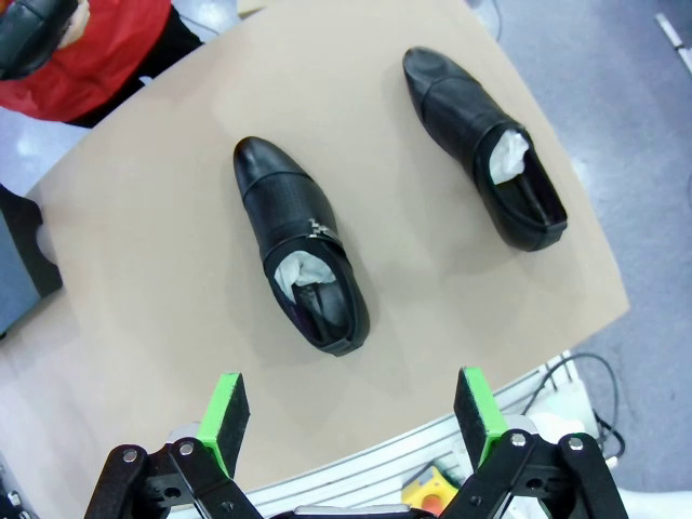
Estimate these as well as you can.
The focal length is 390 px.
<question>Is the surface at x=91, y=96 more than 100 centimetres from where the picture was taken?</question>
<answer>no</answer>
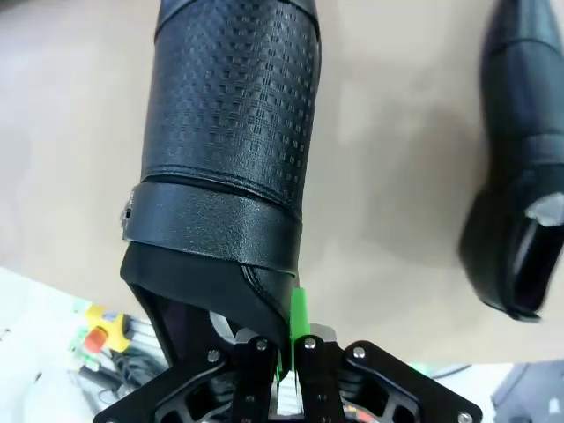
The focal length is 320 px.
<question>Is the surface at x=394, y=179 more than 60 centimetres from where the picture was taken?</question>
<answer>no</answer>
